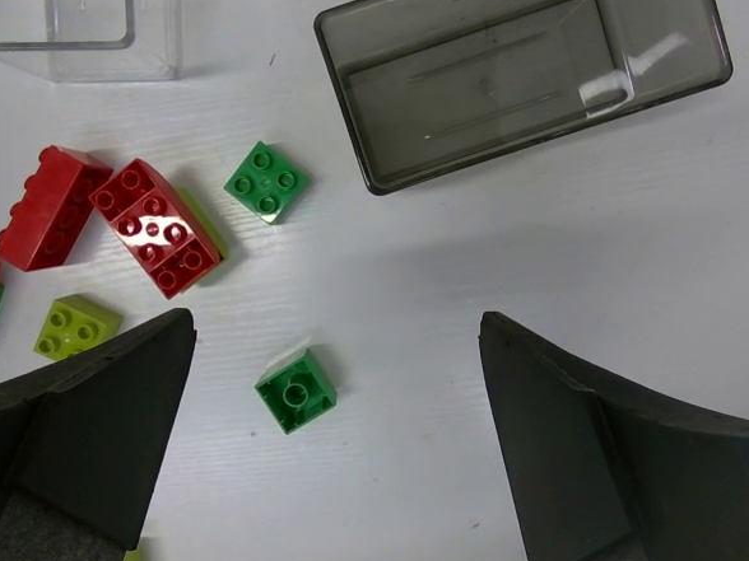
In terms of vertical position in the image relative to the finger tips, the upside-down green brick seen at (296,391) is further down.
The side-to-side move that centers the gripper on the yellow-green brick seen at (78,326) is 14.0 cm to the left.
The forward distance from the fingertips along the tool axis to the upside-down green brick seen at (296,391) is 3.9 cm.
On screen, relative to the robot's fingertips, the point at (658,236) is higher.
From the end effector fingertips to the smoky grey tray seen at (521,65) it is 19.7 cm.
